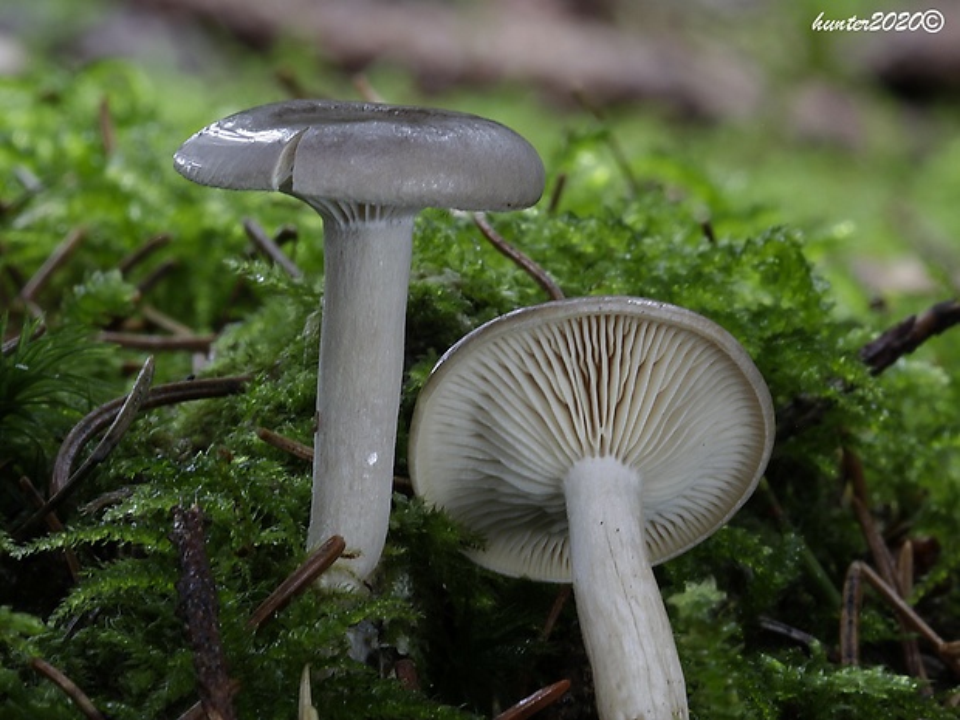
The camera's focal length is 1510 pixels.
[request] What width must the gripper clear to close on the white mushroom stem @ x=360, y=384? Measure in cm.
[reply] 1.0 centimeters
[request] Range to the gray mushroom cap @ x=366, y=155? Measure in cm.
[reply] 15.7 centimeters
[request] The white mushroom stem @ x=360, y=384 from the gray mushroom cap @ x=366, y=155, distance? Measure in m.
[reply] 0.033 meters
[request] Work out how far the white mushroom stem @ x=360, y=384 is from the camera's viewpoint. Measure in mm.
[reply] 180 millimeters
